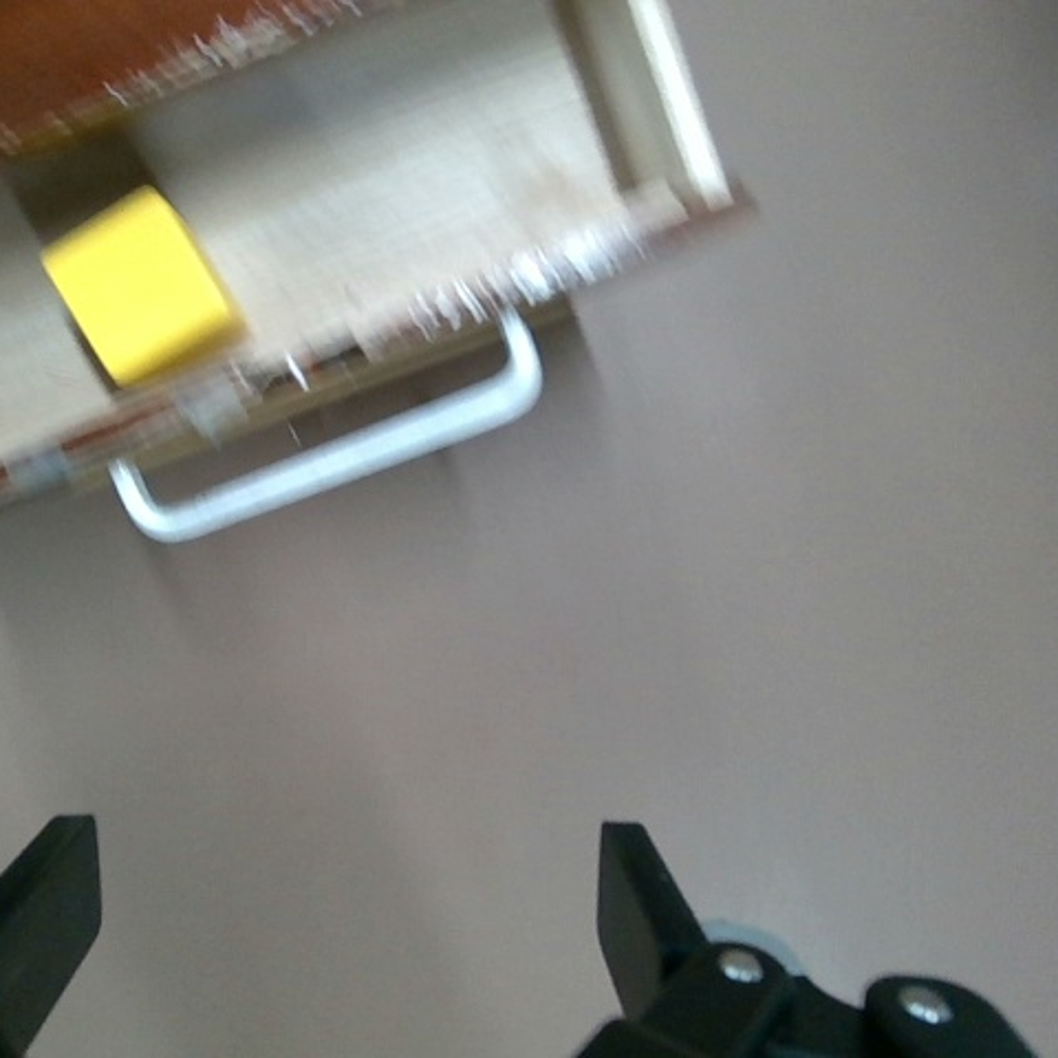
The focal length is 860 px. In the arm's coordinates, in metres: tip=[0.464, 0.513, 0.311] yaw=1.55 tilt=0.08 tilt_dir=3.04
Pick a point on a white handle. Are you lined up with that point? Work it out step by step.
White handle: pixel (492, 402)
Going straight down, the gripper lands at: (385, 617)
Error right in the picture ≈ 0.046 m
Error up in the picture ≈ 0.105 m
Picture right, in the arm's axes = (cos(yaw), sin(yaw)) = (cos(1.55), sin(1.55)) = (0.021, 1.000)
Picture up, in the arm's axes = (-sin(yaw), cos(yaw)) = (-1.000, 0.021)
Move = error right × picture right + error up × picture up = 0.046 × (0.021, 1.000) + 0.105 × (-1.000, 0.021) = (-0.104, 0.048) m
Target = tip + move = (0.464, 0.513) + (-0.104, 0.048) = (0.360, 0.561) m
Length of the move = √((-0.104)² + 0.048²) = 0.115 m
Lined up (within 0.02 m)? 0.115 ≥ 0.02, so no
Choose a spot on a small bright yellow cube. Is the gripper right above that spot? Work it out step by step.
Small bright yellow cube: pixel (150, 307)
Going straight down, the gripper lands at: (385, 617)
Error right in the picture ≈ -0.080 m
Error up in the picture ≈ 0.136 m
Picture right, in the arm's axes = (cos(yaw), sin(yaw)) = (cos(1.55), sin(1.55)) = (0.021, 1.000)
Picture up, in the arm's axes = (-sin(yaw), cos(yaw)) = (-1.000, 0.021)
Move = error right × picture right + error up × picture up = -0.080 × (0.021, 1.000) + 0.136 × (-1.000, 0.021) = (-0.138, -0.077) m
Target = tip + move = (0.464, 0.513) + (-0.138, -0.077) = (0.326, 0.436) m
Length of the move = √((-0.138)² + (-0.077)²) = 0.158 m
Lined up (within 0.02 m)? 0.158 ≥ 0.02, so no
